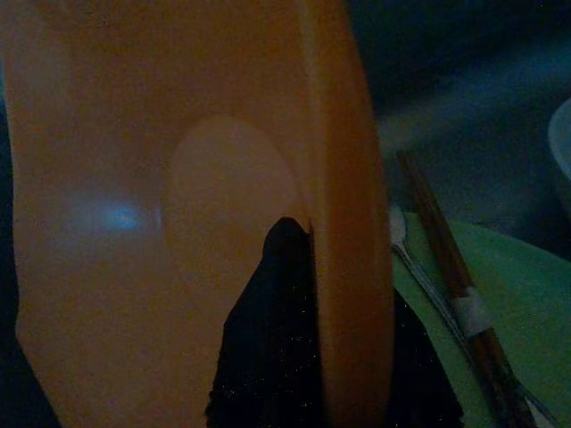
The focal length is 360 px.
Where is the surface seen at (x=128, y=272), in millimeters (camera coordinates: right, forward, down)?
(-76, 170, 31)

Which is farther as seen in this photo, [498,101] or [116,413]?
[498,101]

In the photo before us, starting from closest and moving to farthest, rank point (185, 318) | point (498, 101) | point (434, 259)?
point (185, 318) < point (434, 259) < point (498, 101)

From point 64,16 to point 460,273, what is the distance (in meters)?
0.23

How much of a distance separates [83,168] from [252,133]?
10.6cm

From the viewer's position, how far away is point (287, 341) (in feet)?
0.20

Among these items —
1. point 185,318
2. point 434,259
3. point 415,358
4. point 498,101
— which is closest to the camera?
point 415,358

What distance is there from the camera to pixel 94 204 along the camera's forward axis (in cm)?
17.7

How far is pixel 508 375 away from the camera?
16.0 cm

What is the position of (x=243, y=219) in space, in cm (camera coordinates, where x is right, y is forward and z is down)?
(-1.5, 12.6, 0.4)

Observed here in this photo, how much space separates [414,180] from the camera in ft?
0.77

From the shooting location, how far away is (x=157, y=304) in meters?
0.16

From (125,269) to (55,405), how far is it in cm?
7.4

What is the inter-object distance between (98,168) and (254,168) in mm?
99

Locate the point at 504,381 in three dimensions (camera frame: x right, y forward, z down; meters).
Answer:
(0.100, 0.159, 0.079)

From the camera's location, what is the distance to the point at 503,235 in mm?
196

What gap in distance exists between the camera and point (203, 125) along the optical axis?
137 millimetres

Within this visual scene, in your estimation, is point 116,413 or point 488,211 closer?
point 116,413

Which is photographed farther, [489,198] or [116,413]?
[489,198]

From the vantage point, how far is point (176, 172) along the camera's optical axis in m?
0.15

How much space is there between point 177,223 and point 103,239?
0.05m

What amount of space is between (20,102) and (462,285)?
238mm

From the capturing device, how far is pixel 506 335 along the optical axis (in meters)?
0.17
